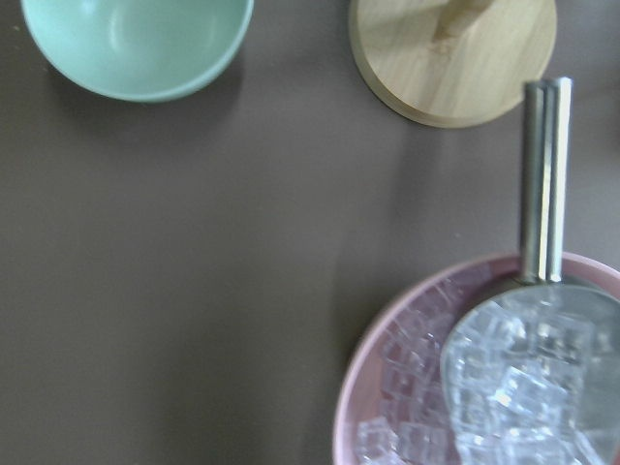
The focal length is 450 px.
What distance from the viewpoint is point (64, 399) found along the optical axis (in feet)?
1.046

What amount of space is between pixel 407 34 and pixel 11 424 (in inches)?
15.56

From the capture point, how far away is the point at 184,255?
0.322 metres

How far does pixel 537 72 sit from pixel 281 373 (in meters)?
0.284

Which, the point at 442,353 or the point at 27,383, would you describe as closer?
the point at 442,353

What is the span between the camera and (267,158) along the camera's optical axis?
1.065ft

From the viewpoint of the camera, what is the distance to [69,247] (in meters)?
0.318

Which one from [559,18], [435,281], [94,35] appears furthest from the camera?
[559,18]

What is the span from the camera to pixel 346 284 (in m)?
0.325

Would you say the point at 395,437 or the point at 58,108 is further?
the point at 58,108

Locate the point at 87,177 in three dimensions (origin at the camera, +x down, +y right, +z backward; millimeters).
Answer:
(-38, -159, -319)

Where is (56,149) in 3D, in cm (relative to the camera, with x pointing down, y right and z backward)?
(-5.8, -18.1, -31.7)

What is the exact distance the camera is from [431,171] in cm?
33.1

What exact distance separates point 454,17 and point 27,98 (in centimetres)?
30.3

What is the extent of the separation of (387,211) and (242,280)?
11.7cm

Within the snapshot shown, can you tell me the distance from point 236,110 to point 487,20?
0.626 ft

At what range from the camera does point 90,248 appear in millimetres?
319

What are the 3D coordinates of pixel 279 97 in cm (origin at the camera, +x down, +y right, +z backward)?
(-9.7, -2.3, -32.5)

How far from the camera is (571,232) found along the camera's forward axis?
1.101 feet

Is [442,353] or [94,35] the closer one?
[442,353]

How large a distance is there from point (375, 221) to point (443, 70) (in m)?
0.118

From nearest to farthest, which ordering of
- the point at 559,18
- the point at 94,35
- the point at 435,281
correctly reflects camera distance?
the point at 435,281 → the point at 94,35 → the point at 559,18

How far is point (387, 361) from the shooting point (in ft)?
0.871
